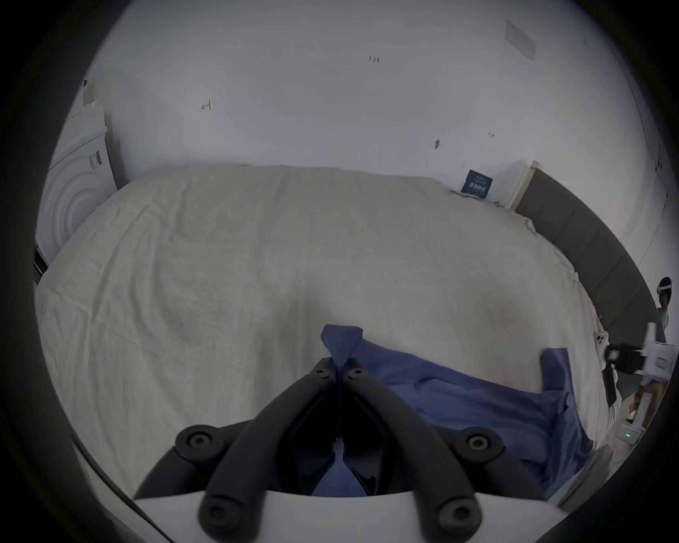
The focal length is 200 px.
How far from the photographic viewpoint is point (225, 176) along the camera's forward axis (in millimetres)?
551

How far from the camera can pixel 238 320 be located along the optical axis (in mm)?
231

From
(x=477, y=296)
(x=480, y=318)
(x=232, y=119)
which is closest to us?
(x=480, y=318)

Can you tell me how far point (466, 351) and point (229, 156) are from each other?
1000 millimetres

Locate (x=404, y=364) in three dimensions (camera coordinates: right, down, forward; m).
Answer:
(0.073, 0.105, 0.207)

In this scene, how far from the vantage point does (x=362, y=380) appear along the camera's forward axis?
8.1 cm

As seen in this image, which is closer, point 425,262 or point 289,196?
point 425,262

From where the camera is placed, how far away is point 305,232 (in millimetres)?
374

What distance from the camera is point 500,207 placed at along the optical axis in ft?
2.55

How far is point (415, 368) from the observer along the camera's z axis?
0.21 m

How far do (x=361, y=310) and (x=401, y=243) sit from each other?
19.5cm

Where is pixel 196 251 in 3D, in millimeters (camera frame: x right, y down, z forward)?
(-257, -37, 299)

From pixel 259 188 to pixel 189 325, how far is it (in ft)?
1.36

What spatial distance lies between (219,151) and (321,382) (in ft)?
3.13

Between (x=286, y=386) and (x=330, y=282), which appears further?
(x=330, y=282)

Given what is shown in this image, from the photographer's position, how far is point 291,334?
0.23 meters

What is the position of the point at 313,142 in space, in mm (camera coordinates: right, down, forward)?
(-104, -515, 687)

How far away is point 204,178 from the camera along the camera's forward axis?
53.2cm

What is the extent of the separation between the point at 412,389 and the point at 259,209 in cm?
44.1

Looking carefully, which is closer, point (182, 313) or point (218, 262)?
point (182, 313)

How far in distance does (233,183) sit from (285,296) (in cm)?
45.8

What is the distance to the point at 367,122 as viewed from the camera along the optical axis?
63.7cm

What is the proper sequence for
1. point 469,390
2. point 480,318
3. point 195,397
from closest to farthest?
1. point 195,397
2. point 469,390
3. point 480,318
